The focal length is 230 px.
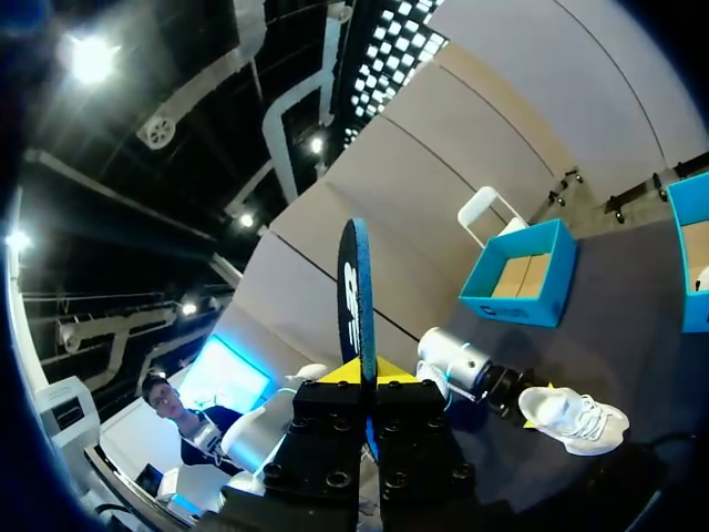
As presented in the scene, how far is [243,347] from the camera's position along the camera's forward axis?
1789 mm

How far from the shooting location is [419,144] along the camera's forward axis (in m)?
1.84

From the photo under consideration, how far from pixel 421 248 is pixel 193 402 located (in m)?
2.51

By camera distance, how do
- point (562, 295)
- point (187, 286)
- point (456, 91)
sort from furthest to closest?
point (187, 286), point (456, 91), point (562, 295)

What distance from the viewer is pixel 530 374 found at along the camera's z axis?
0.41 m

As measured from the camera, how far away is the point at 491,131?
1.69 meters

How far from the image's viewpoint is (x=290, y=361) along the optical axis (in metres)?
1.91

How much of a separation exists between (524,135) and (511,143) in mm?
199

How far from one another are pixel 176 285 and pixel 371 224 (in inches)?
234.50

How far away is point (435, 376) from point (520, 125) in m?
2.39

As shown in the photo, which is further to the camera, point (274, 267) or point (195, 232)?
point (195, 232)

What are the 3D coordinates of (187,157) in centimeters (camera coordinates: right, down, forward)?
(-339.2, -213.0, 294.2)

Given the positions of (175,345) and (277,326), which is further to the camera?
(175,345)

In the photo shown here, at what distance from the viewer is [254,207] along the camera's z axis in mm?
5337

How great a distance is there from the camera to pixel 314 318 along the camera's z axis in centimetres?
181.4

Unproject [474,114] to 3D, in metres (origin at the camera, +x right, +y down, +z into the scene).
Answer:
(0.971, -1.471, 1.650)

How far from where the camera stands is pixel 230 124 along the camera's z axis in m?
3.23
